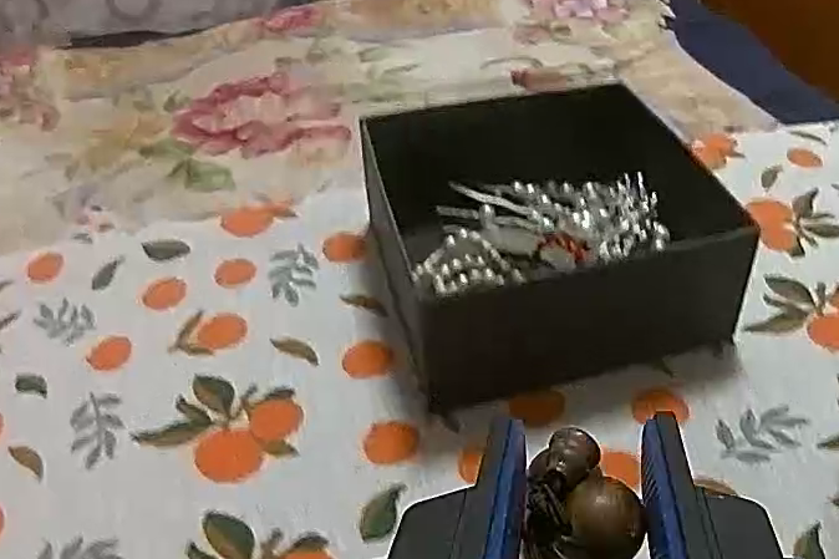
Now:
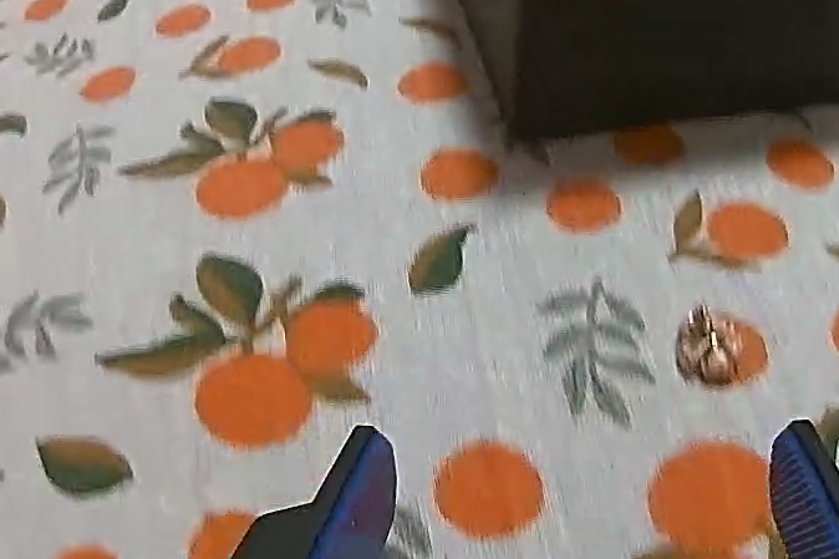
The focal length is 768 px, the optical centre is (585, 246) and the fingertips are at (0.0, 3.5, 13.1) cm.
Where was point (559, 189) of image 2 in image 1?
[467, 451]
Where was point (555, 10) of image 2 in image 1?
[450, 324]
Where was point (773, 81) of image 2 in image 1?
[637, 343]
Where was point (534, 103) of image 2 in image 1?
[443, 387]
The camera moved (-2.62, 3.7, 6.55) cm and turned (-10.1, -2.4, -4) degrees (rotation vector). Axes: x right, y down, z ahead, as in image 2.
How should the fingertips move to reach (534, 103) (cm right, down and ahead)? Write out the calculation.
Same point in image 1: (443, 387)
Lens distortion: small
With the camera's turn undone = (443, 387) rotated by (10.1, 2.4, 4) degrees = (473, 241)
Disparity in y = 241 - 103 = 138 px
Pixels from centre = 241 - 246 = -5 px
Depth = (focal length * move down - pixels from centre * move ahead) / disparity = (768 * 3.7 - (-5) * 6.55) / 138 = (2841.6 - (-32.75)) / 138 = 2874.35 / 138 = 20.8 cm
Right of the camera = (x - centre x) * depth / focal length = (534 - 585) * 20.8 / 768 = -1.4 cm
Down from the camera = (y - centre y) * depth / focal length = (103 - 246) * 20.8 / 768 = -3.9 cm
Offset = (right, down, depth) - fingertips = (-1.4, -3.9, 20.8) - (0.0, 3.5, 13.1) = (-1.4, -7.4, 7.7) cm
Is that point where the fingertips would close? no
